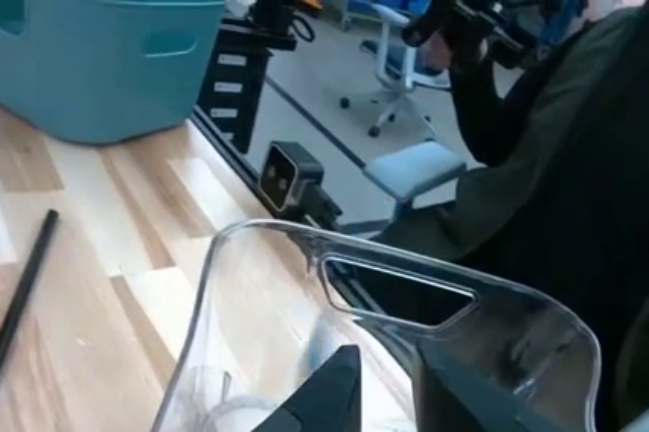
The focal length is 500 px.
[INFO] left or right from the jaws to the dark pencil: Left.
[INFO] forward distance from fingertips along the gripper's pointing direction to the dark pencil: 13 centimeters.
